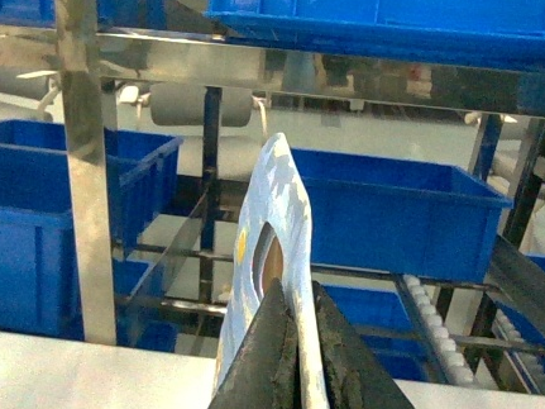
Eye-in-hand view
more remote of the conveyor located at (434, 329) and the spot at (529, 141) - the spot at (529, 141)
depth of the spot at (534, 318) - 91.3 centimetres
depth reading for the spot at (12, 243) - 61.9 centimetres
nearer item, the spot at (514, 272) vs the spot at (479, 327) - the spot at (514, 272)
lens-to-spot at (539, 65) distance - 43.3 centimetres
